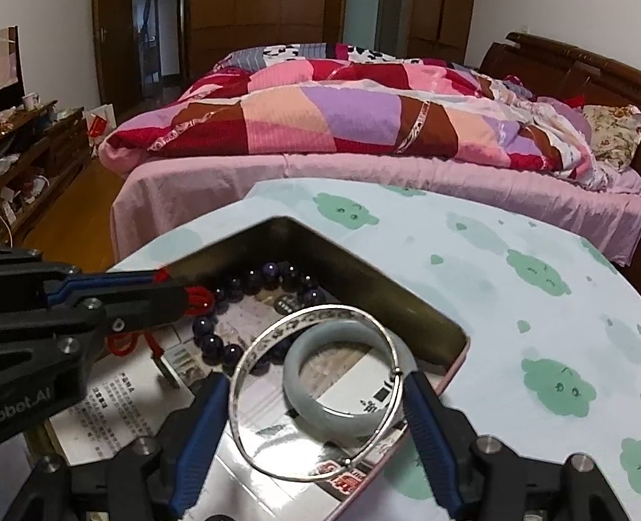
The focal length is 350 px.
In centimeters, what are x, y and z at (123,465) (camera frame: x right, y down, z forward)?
(-4.6, 4.7, 6.0)

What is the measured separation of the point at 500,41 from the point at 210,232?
10.626 ft

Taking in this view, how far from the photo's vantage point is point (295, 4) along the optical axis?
241.3cm

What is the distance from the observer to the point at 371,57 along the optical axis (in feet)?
5.919

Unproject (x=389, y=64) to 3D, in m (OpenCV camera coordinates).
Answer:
(0.246, -0.702, 1.062)

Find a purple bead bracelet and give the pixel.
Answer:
[268, 275]

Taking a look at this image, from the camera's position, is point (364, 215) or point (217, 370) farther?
point (364, 215)

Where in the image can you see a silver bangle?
(287, 323)

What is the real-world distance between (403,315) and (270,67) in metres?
1.074

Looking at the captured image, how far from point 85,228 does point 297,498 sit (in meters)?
1.601

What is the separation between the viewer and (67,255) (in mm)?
1147

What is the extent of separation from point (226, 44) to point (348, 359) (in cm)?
323.4

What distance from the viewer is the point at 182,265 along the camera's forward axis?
0.183 metres

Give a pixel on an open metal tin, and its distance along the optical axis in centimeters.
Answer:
(368, 267), 19.6 centimeters

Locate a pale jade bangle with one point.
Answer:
[293, 379]

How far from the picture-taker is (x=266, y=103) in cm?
78.6

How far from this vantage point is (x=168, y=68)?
3.780 metres

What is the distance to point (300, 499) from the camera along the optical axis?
127 millimetres

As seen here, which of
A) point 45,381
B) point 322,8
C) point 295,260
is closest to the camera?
point 45,381

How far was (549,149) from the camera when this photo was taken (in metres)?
0.948

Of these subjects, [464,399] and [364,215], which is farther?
[364,215]
